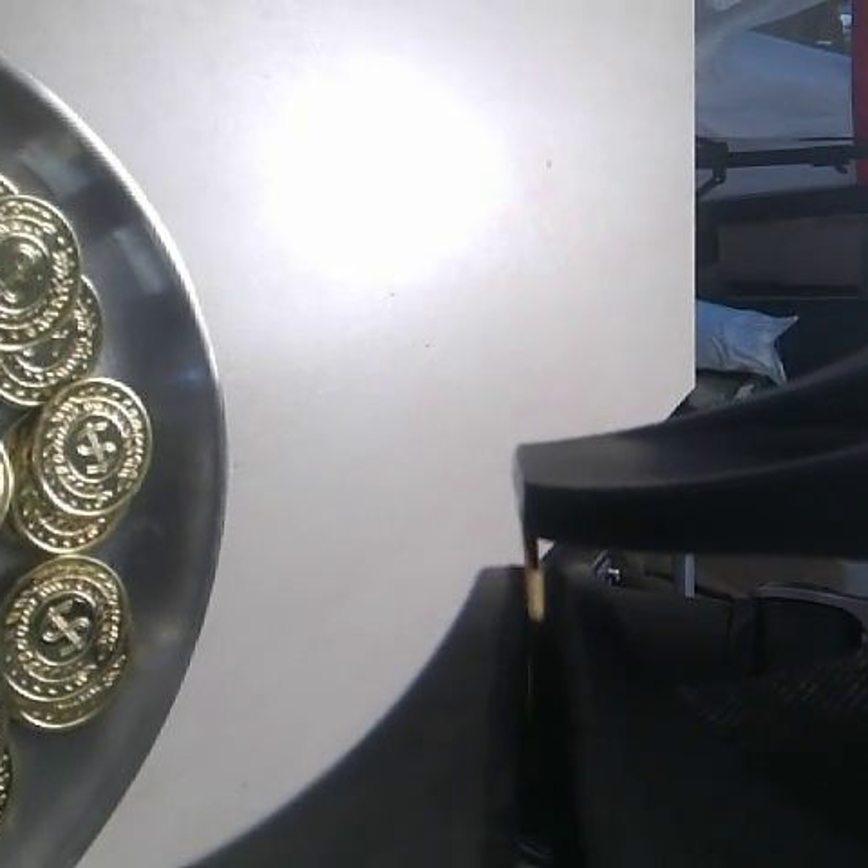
What would you say the width of the gold coin at (91, 452) is?
[A] 2.3 inches
[B] 4.3 inches
[C] 1.2 inches

[C]

Tell me the distance between the camera and the gold coin at (91, 452).
[A] 14.5 inches
[B] 8.6 inches

[B]

